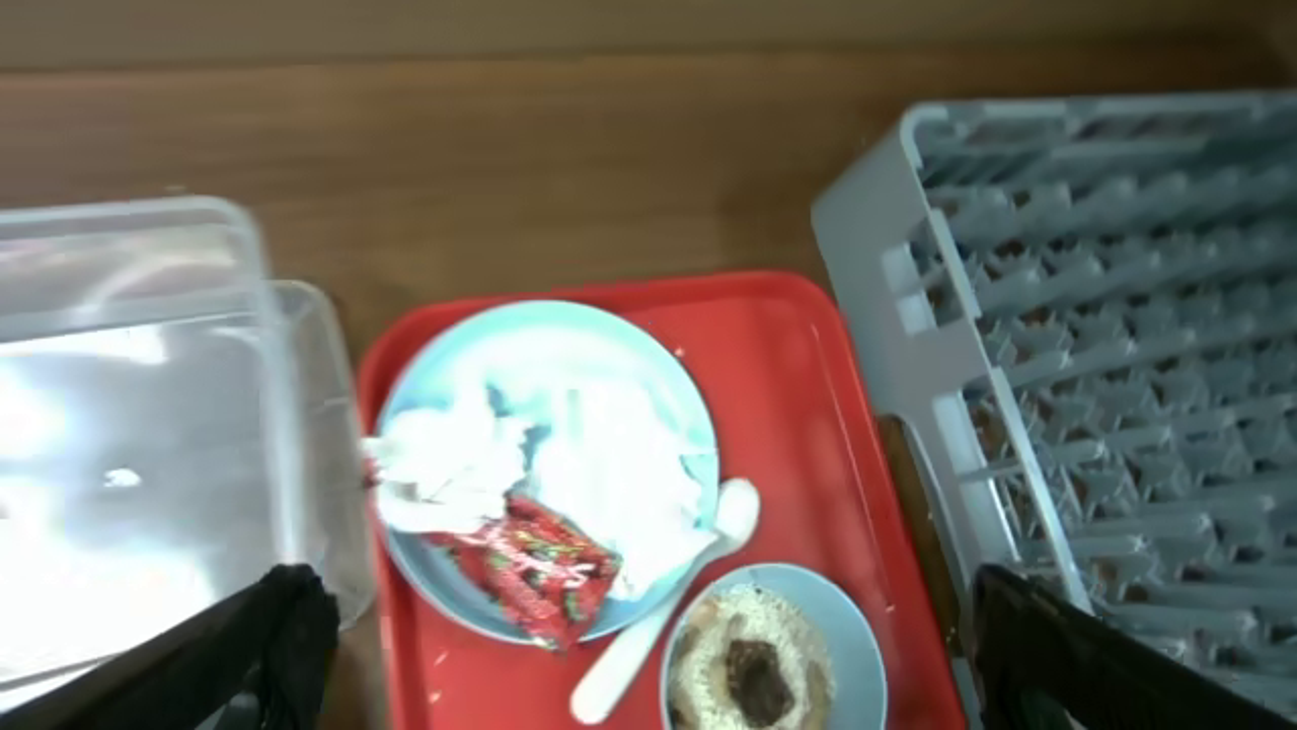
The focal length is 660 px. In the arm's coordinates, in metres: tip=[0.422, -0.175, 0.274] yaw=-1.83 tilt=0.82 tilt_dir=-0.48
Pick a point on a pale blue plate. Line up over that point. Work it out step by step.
Pale blue plate: pixel (529, 343)
Spot straight below the gripper: (531, 600)
Gap right in the image ≈ -0.010 m
Gap up in the image ≈ 0.138 m
Image right, in the arm's axes = (cos(yaw), sin(yaw)) = (cos(-1.83), sin(-1.83)) = (-0.256, -0.967)
Image up, in the arm's axes = (-sin(yaw), cos(yaw)) = (0.967, -0.256)
Move = gap right × image right + gap up × image up = -0.010 × (-0.256, -0.967) + 0.138 × (0.967, -0.256) = (0.136, -0.026) m
Goal = tip + move = (0.422, -0.175) + (0.136, -0.026) = (0.558, -0.201) m
Distance to move = √(0.136² + (-0.026)²) = 0.138 m
Lined up before the move (within 0.02 m)? 0.138 ≥ 0.02, so no
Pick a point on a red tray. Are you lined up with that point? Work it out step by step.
Red tray: pixel (750, 325)
Spot straight below the gripper: (531, 600)
Gap right in the image ≈ 0.132 m
Gap up in the image ≈ 0.170 m
Image right, in the arm's axes = (cos(yaw), sin(yaw)) = (cos(-1.83), sin(-1.83)) = (-0.256, -0.967)
Image up, in the arm's axes = (-sin(yaw), cos(yaw)) = (0.967, -0.256)
Move = gap right × image right + gap up × image up = 0.132 × (-0.256, -0.967) + 0.170 × (0.967, -0.256) = (0.131, -0.171) m
Goal = tip + move = (0.422, -0.175) + (0.131, -0.171) = (0.553, -0.346) m
Distance to move = √(0.131² + (-0.171)²) = 0.215 m
Lined up (within 0.02 m)? 0.215 ≥ 0.02, so no
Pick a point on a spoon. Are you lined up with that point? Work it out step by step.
Spoon: pixel (596, 696)
Spot straight below the gripper: (531, 600)
Gap right in the image ≈ 0.038 m
Gap up in the image ≈ -0.048 m
Image right, in the arm's axes = (cos(yaw), sin(yaw)) = (cos(-1.83), sin(-1.83)) = (-0.256, -0.967)
Image up, in the arm's axes = (-sin(yaw), cos(yaw)) = (0.967, -0.256)
Move = gap right × image right + gap up × image up = 0.038 × (-0.256, -0.967) + (-0.048) × (0.967, -0.256) = (-0.056, -0.024) m
Goal = tip + move = (0.422, -0.175) + (-0.056, -0.024) = (0.366, -0.199) m
Distance to move = √((-0.056)² + (-0.024)²) = 0.061 m
Lined up (within 0.02 m)? 0.061 ≥ 0.02, so no
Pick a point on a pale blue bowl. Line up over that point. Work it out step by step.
Pale blue bowl: pixel (862, 655)
Spot straight below the gripper: (531, 600)
Gap right in the image ≈ 0.173 m
Gap up in the image ≈ -0.028 m
Image right, in the arm's axes = (cos(yaw), sin(yaw)) = (cos(-1.83), sin(-1.83)) = (-0.256, -0.967)
Image up, in the arm's axes = (-sin(yaw), cos(yaw)) = (0.967, -0.256)
Move = gap right × image right + gap up × image up = 0.173 × (-0.256, -0.967) + (-0.028) × (0.967, -0.256) = (-0.071, -0.160) m
Goal = tip + move = (0.422, -0.175) + (-0.071, -0.160) = (0.351, -0.335) m
Distance to move = √((-0.071)² + (-0.160)²) = 0.175 m
Lined up before the move (within 0.02 m)? 0.175 ≥ 0.02, so no
